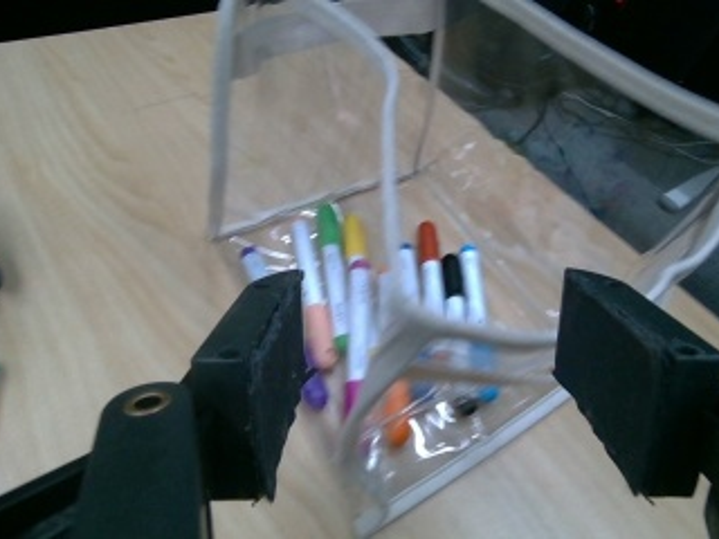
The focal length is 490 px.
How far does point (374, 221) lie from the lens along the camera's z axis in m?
0.422

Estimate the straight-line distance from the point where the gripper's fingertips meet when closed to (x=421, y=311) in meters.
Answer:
0.017

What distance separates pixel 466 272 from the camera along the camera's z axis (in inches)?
15.09

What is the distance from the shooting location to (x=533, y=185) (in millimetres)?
482

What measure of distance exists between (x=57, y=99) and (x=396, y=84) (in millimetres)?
409

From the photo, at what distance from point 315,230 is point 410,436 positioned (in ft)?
0.593

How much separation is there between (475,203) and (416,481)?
0.260 metres

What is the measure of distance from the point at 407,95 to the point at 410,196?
0.165 metres

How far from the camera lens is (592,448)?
0.318 m

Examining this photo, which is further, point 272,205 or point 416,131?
point 416,131

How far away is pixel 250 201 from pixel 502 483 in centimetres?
28.9

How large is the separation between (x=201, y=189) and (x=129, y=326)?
137 millimetres

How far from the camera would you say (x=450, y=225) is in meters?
0.431

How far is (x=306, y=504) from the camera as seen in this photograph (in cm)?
28.0

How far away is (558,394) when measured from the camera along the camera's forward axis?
33.7cm

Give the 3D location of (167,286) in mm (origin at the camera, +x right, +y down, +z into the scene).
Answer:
(-137, 12, 358)

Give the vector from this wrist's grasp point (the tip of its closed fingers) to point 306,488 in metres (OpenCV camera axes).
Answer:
(-0.046, 0.120, 0.173)

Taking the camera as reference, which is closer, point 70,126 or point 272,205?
point 272,205

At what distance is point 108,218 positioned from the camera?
1.276ft

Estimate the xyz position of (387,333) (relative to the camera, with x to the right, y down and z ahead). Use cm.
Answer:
(0.8, 1.8, 13.6)

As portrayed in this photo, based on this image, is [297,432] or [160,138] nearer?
[297,432]

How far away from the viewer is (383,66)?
8.10 inches

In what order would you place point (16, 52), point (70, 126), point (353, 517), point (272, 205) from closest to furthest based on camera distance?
point (353, 517) → point (272, 205) → point (70, 126) → point (16, 52)

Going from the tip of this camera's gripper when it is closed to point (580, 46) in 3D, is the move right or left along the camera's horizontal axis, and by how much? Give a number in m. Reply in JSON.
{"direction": "right", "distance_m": 0.089}

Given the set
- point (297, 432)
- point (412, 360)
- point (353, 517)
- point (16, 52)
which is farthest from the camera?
point (16, 52)

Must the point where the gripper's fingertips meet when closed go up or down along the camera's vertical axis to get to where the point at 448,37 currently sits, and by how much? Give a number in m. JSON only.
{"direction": "up", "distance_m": 0.176}

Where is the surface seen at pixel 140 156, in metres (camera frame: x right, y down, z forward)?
(-0.189, -0.099, 0.436)
